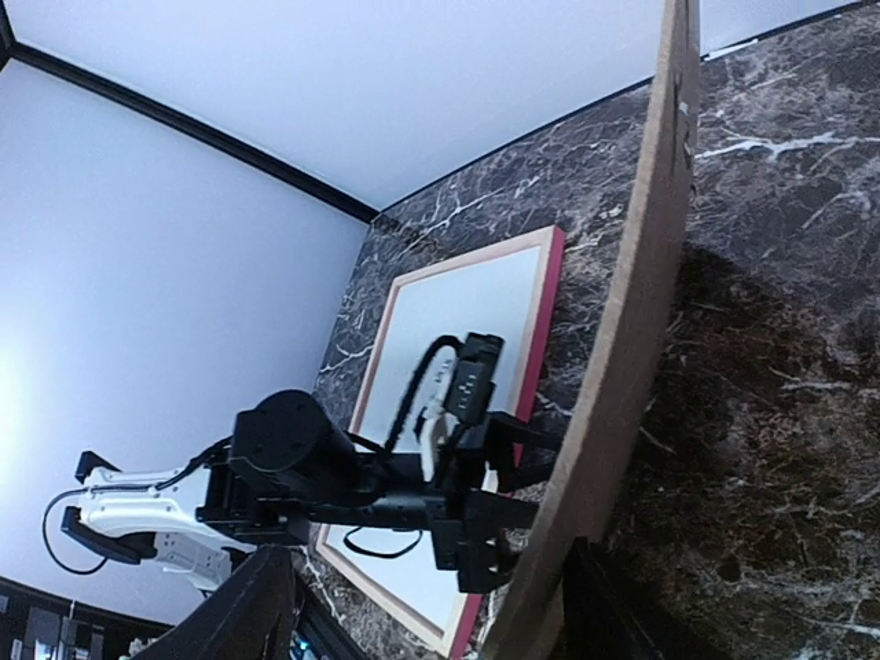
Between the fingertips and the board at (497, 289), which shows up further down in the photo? the fingertips
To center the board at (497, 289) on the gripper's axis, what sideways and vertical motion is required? right: 76mm, down: 97mm
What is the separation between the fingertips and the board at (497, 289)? ~450mm
